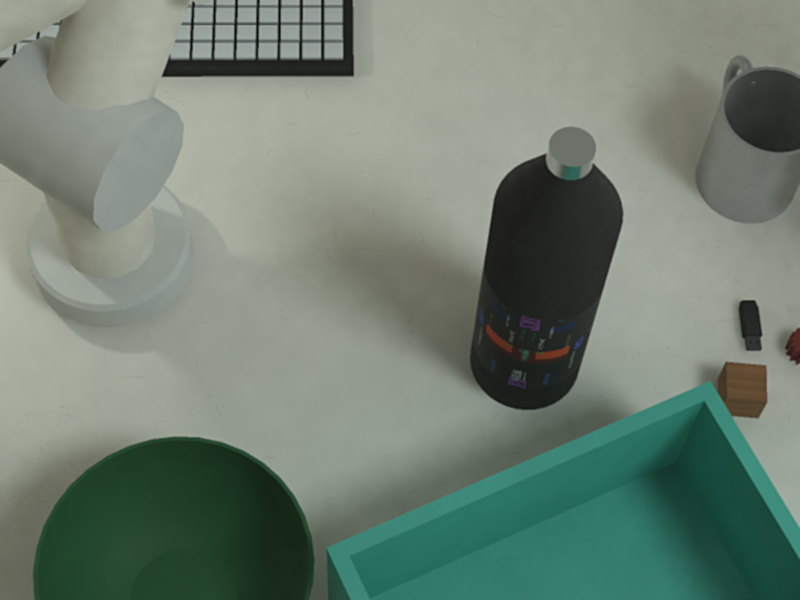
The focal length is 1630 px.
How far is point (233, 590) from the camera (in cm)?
120.2
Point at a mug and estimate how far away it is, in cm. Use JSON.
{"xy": [763, 124], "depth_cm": 137.7}
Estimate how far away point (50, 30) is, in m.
1.417
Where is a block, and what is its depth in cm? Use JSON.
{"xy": [743, 388], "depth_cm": 125.9}
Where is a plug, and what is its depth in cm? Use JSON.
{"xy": [750, 324], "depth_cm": 131.1}
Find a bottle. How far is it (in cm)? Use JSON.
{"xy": [544, 273], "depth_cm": 108.4}
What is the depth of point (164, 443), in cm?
117.5
